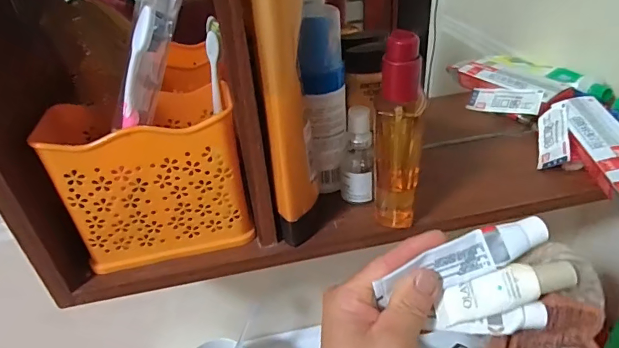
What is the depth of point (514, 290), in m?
0.263
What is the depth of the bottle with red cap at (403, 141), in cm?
33.0
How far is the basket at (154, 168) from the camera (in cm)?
34.3
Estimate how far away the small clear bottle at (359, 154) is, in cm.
37.7
